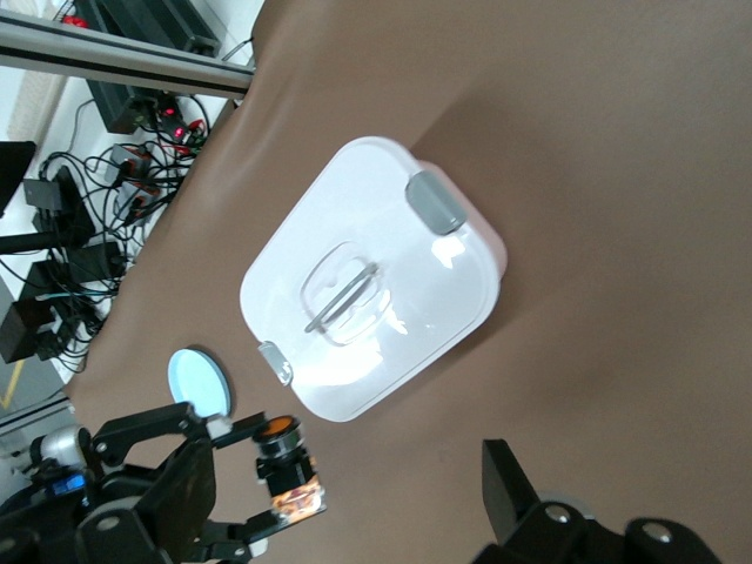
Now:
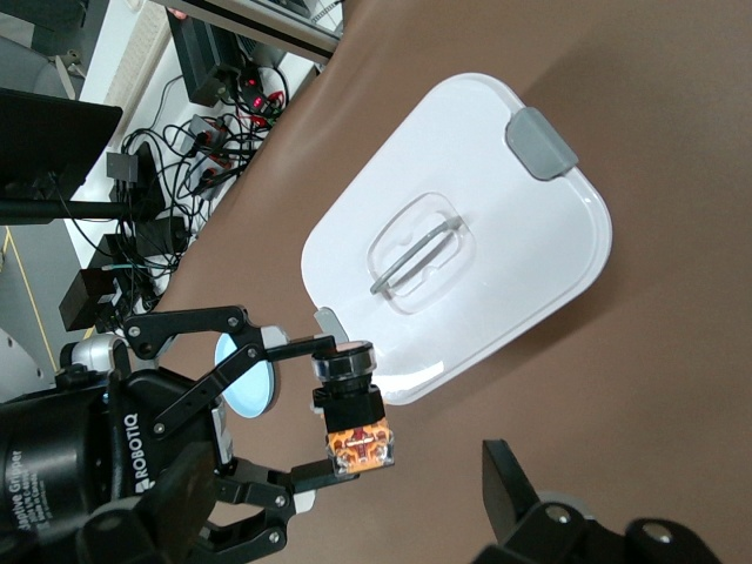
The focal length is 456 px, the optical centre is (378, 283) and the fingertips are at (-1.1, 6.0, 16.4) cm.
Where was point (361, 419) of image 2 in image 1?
[295, 482]
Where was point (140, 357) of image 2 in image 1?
[110, 466]
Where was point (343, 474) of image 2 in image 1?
[286, 523]
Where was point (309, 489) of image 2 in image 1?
[262, 538]
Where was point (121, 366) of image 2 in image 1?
[94, 468]
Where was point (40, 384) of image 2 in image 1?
[17, 482]
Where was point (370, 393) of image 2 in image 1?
[301, 459]
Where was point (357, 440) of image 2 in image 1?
[295, 497]
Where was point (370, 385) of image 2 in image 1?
[301, 453]
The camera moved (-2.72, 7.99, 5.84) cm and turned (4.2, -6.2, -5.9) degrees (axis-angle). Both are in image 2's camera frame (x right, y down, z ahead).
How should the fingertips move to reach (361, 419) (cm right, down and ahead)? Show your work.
In image 1: (295, 482)
Lens distortion: small
Corrected for the turn = (295, 482) rotated by (-4.2, 6.2, 5.9) degrees = (321, 512)
Disparity in y = 512 - 419 = 93 px
Pixels from centre = 512 - 283 = 229 px
Depth = (focal length * move down - pixels from centre * move ahead) / disparity = (456 * 7.99 - 229 * 5.84) / 93 = (3643.44 - 1337.36) / 93 = 2306.08 / 93 = 24.8 cm
Right of the camera = (x - centre x) * depth / focal length = (361 - 378) * 24.8 / 456 = -0.9 cm
Down from the camera = (y - centre y) * depth / focal length = (419 - 283) * 24.8 / 456 = 7.4 cm
Offset = (right, down, depth) - fingertips = (-0.9, 7.4, 24.8) - (-1.1, 6.0, 16.4) = (0.2, 1.4, 8.4) cm
Between the fingers? no
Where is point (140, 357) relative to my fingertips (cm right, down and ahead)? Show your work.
In image 1: (110, 466)
Lens distortion: small
Corrected for the turn = (110, 466) rotated by (-4.2, 6.2, 5.9) degrees = (148, 468)
Disparity in y = 468 - 357 = 111 px
Pixels from centre = 468 - 283 = 185 px
Depth = (focal length * move down - pixels from centre * move ahead) / disparity = (456 * 7.99 - 185 * 5.84) / 111 = (3643.44 - 1080.4) / 111 = 2563.04 / 111 = 23.1 cm
Right of the camera ≈ -12.2 cm
Down from the camera ≈ 3.8 cm
Offset = (right, down, depth) - fingertips = (-12.2, 3.8, 23.1) - (-1.1, 6.0, 16.4) = (-11.1, -2.2, 6.7) cm
Between the fingers? no
